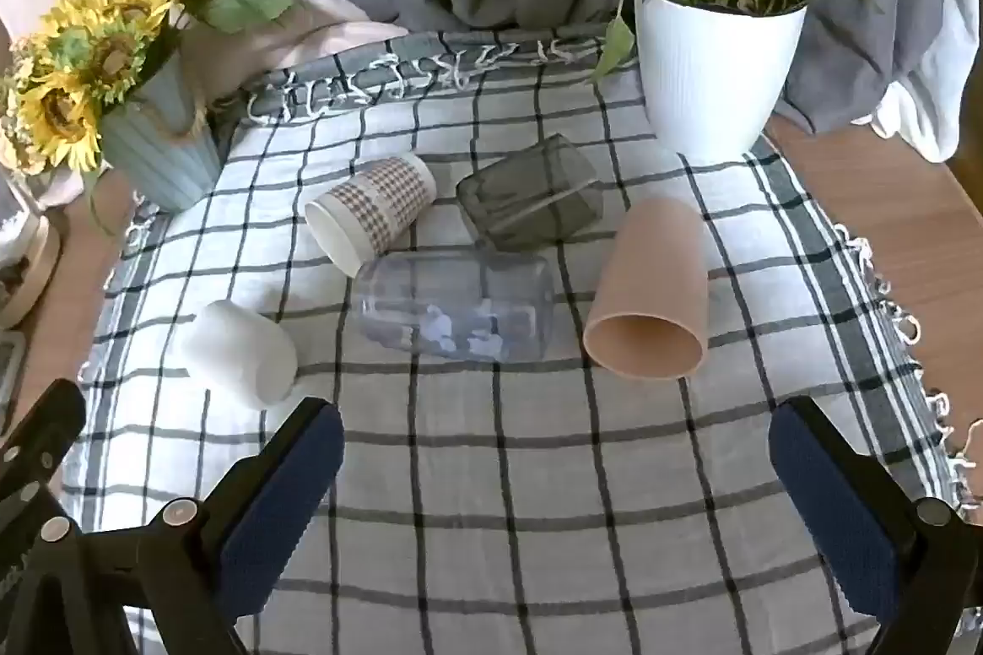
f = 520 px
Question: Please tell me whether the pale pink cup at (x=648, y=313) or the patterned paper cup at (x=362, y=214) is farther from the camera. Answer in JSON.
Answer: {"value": "patterned paper cup"}

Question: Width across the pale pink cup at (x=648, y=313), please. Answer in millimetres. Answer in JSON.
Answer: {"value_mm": 66}

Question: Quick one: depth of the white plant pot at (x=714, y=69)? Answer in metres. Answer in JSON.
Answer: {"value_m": 0.360}

